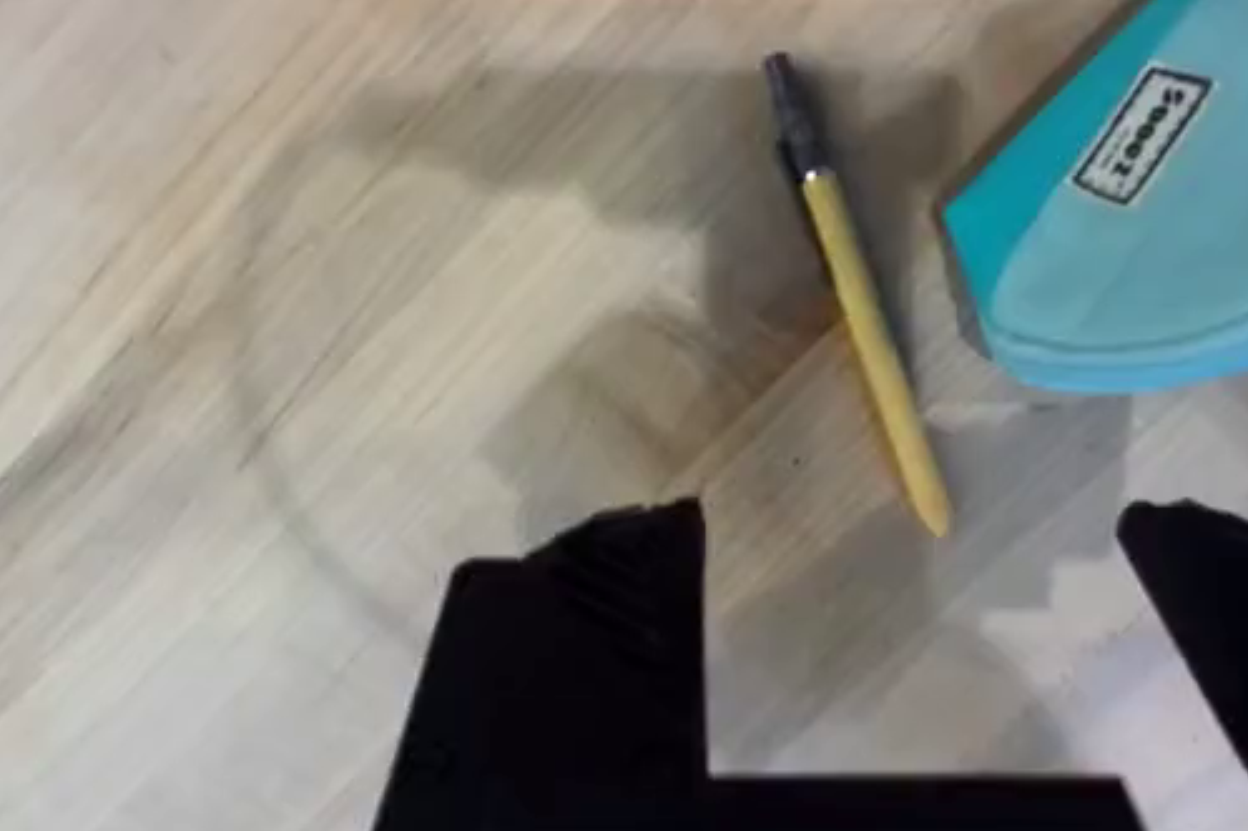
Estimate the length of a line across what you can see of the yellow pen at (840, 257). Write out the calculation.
Physical span ~ 14.6 cm
Edge pixels: (771, 54), (935, 534)
Span in the image = sqrt((935 - 771)**2 + (534 - 54)**2) = 507 px
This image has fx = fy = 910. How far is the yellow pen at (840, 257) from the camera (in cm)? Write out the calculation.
Depth = focal length * physical span / span in the image = 910 * 14.6 / 507 = 26.2 cm
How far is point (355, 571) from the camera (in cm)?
28.0
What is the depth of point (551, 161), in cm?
25.7
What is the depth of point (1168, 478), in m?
0.287
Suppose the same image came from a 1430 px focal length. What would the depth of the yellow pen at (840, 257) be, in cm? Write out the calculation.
Depth = focal length * physical span / span in the image = 1430 * 14.6 / 507 = 41.2 cm
